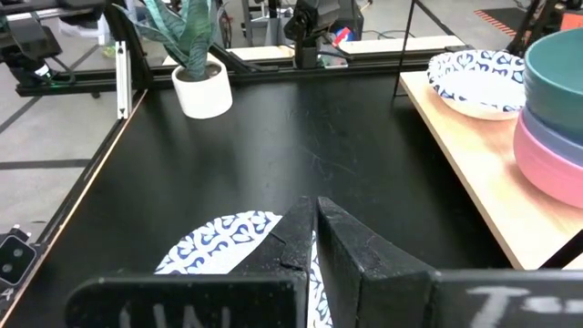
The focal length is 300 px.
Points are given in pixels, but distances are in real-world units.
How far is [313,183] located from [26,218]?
5.702 ft

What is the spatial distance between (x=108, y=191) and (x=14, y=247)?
12.6 cm

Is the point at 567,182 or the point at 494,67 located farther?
the point at 494,67

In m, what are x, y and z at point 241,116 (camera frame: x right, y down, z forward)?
(-0.096, -0.091, 0.558)

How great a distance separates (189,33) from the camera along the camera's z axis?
46.9cm

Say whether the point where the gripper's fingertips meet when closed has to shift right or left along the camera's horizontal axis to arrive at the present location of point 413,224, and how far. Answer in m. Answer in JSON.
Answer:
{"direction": "right", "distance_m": 0.139}

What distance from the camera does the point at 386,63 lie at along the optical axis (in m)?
0.66

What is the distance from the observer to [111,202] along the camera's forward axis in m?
0.42

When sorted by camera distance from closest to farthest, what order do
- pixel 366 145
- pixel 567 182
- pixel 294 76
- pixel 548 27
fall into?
1. pixel 567 182
2. pixel 366 145
3. pixel 294 76
4. pixel 548 27

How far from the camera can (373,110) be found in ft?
1.80

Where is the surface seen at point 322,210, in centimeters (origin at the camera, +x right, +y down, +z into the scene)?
(0.9, 1.4, 9.2)

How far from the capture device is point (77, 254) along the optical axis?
358 millimetres

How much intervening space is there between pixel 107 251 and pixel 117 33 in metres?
0.43

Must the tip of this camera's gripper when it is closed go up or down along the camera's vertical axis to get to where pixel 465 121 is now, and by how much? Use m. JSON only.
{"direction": "up", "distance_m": 0.082}

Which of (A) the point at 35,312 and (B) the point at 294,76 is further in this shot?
(B) the point at 294,76

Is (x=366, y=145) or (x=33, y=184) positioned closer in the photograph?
(x=366, y=145)

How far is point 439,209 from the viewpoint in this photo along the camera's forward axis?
38.2 cm

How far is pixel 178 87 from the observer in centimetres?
53.0

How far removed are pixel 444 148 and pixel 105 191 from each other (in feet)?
1.61

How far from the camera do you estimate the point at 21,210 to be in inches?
59.63

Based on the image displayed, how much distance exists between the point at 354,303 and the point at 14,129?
9.360 feet

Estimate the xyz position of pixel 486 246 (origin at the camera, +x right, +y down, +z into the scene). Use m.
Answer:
(0.225, 0.095, 0.340)

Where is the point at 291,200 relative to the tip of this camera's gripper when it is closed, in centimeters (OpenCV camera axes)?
(-1.2, 3.1, 29.5)

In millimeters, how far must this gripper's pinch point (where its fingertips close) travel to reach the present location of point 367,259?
47

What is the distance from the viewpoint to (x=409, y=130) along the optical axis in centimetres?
50.1

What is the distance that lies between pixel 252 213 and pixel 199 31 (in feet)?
1.04

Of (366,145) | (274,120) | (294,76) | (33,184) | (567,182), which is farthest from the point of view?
(33,184)
